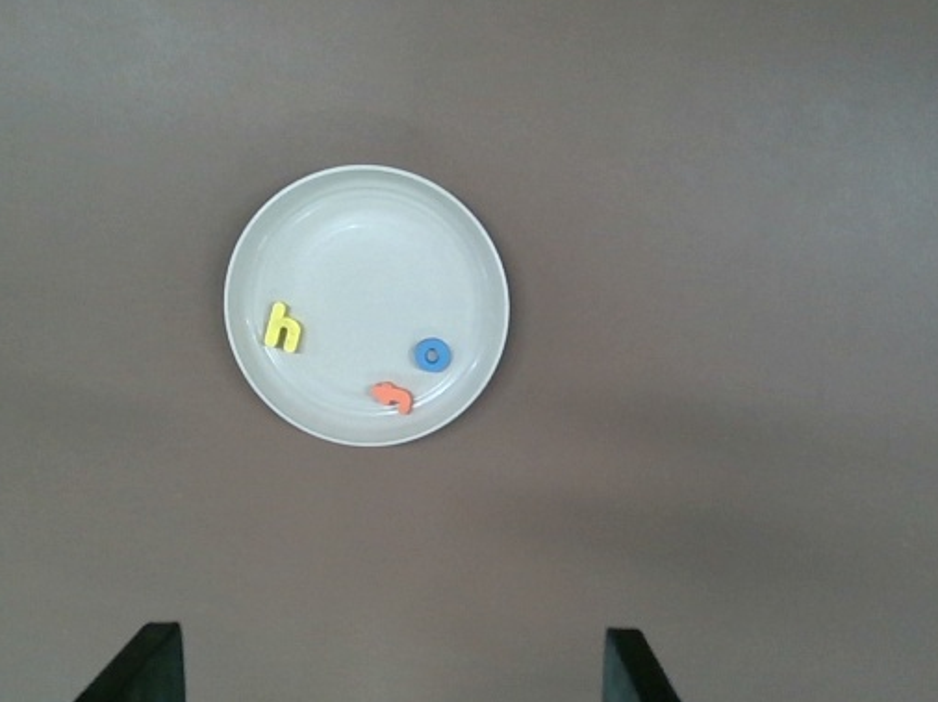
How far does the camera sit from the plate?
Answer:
51.8 cm.
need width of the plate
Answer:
19.9 cm.
